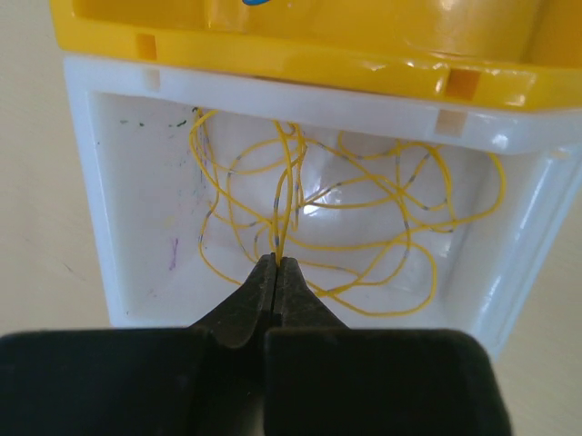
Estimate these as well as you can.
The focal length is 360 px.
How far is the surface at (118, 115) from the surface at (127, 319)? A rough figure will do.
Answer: It's about 9 cm.
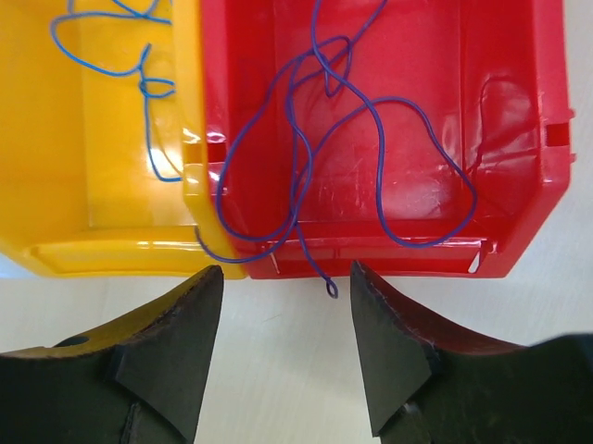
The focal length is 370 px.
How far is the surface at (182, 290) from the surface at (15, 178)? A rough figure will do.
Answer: It's about 14 cm.
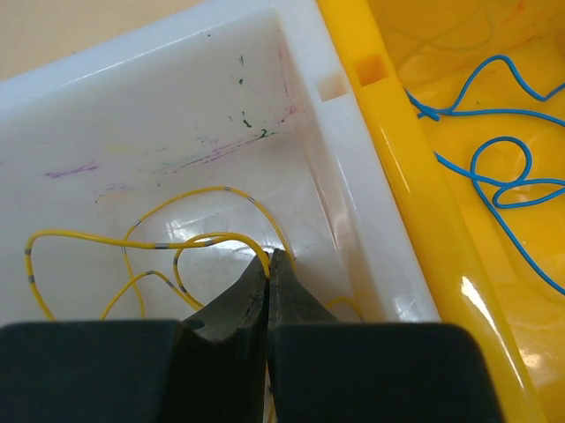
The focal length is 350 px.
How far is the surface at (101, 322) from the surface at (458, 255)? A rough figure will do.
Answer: It's about 6 cm.
